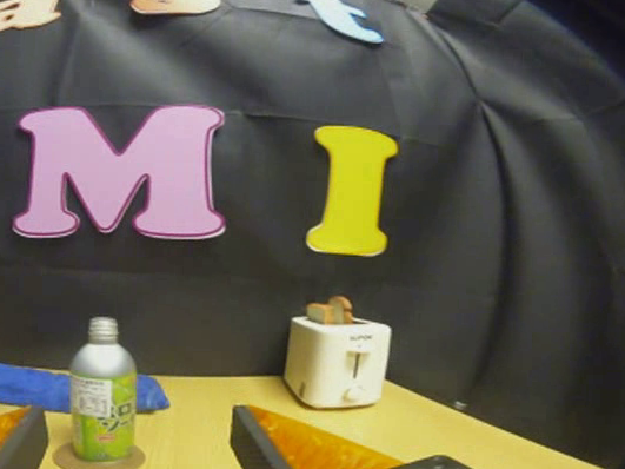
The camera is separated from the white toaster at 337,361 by 52.3 cm.
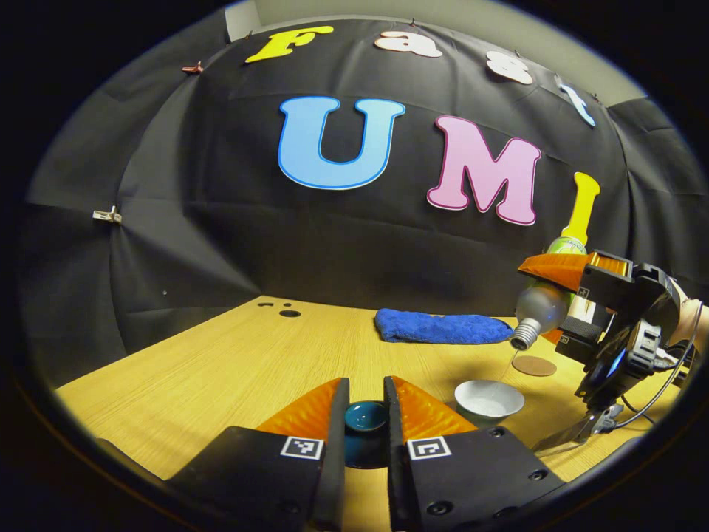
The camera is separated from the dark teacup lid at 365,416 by 9.5 cm.
